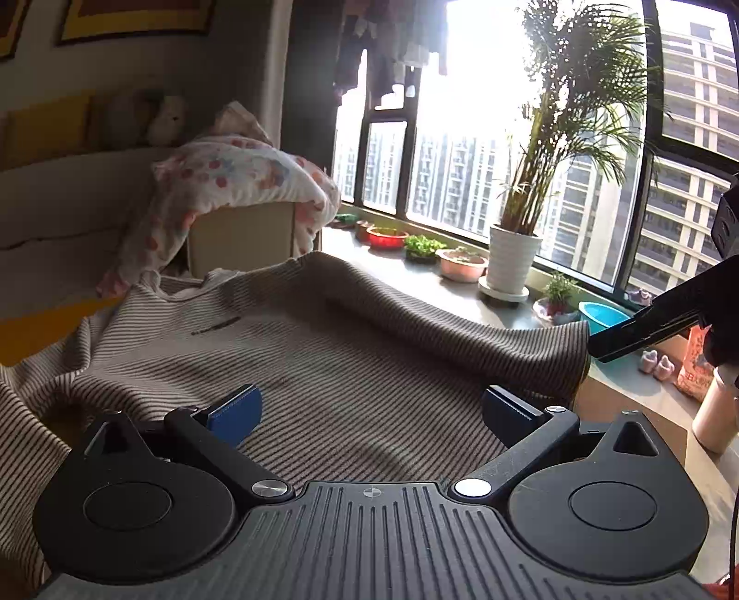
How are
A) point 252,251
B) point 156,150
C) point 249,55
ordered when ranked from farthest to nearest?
1. point 156,150
2. point 249,55
3. point 252,251

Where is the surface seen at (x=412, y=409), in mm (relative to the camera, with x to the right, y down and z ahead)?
(27, 67, 217)

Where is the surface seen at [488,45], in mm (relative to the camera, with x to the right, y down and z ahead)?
(794, -1749, 1723)

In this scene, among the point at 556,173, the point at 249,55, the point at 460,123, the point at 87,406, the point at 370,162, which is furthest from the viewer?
the point at 370,162

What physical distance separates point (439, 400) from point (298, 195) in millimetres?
568

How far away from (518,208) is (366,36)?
1.640 metres

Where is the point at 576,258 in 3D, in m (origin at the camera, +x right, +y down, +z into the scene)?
(1.294, -0.297, 1.876)

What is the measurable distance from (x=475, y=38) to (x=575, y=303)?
74.31 inches

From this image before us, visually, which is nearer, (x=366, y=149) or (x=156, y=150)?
(x=156, y=150)

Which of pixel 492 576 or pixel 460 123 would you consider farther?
pixel 460 123

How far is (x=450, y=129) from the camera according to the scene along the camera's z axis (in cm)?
241.3

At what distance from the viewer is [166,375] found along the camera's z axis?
21.7 centimetres

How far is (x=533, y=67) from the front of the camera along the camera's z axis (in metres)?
1.500

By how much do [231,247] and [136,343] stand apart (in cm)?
44.8

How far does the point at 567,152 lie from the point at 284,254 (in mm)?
1642

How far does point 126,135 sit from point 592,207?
2.331 meters

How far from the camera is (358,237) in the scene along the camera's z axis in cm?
305.8

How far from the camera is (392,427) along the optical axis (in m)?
0.200

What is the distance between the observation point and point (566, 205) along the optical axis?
1845 millimetres

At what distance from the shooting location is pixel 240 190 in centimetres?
57.9

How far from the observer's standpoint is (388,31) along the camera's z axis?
5.493ft

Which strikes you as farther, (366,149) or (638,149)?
(366,149)

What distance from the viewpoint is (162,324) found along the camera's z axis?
27.3cm
